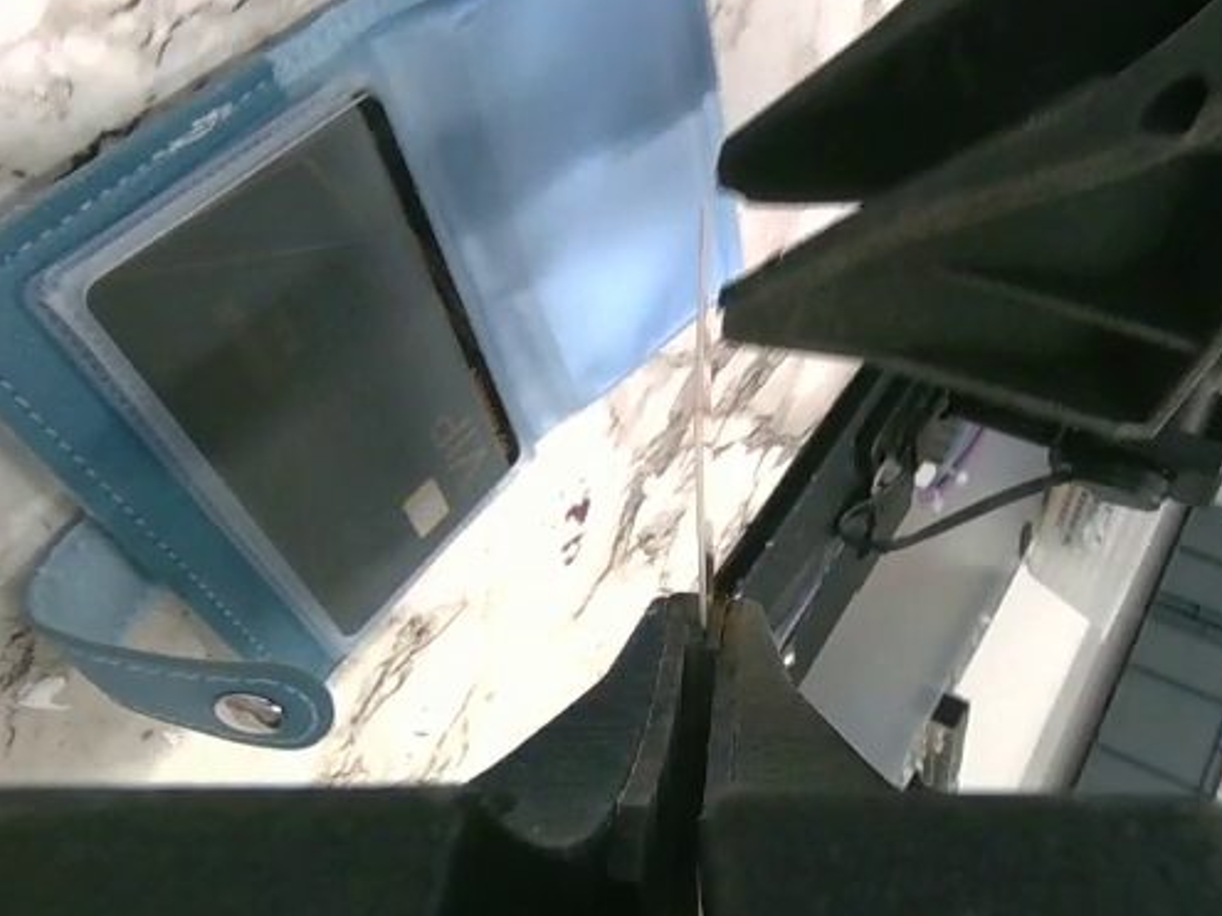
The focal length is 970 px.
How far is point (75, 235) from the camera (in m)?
0.121
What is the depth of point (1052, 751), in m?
2.380
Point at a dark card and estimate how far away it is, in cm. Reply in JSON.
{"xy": [292, 324], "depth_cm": 15.1}
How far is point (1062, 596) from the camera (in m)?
1.050
